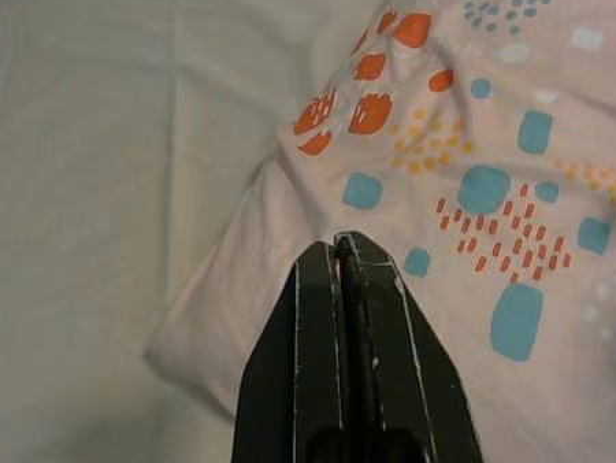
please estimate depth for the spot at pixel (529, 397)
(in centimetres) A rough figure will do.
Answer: Roughly 27 cm from the viewpoint.
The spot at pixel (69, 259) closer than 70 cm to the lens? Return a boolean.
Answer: True
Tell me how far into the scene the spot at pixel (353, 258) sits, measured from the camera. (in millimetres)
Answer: Close to 90 mm.
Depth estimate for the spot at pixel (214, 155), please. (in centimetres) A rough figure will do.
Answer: Close to 55 cm.
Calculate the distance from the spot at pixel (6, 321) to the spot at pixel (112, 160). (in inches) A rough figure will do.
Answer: 7 in
